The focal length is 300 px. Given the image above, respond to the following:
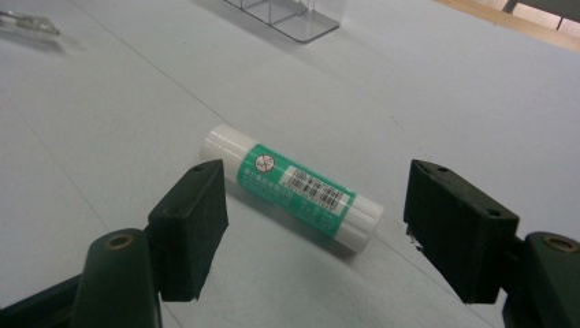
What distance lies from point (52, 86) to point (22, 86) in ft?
0.065

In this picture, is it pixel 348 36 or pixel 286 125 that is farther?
pixel 348 36

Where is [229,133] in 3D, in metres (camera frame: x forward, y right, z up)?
(0.160, -0.032, 0.016)

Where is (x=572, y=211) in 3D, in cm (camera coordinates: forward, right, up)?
(17.2, 16.5, -2.8)

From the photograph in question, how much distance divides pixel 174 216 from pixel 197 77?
0.185m

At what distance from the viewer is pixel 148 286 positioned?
0.053 metres

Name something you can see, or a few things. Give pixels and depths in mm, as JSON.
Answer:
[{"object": "green label", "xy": [292, 186], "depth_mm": 142}]

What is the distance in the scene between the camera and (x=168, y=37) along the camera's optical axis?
0.853 ft

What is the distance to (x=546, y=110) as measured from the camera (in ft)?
0.751

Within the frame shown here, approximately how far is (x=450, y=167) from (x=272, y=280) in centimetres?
13.1

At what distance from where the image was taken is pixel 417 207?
0.094 metres

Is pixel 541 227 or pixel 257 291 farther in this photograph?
pixel 541 227

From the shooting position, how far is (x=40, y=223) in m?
0.148

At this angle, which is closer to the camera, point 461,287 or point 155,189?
point 461,287

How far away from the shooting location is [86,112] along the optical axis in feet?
0.649

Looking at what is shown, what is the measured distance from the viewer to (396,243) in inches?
6.02

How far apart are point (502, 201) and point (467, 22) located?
9.03 inches

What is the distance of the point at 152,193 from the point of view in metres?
0.163
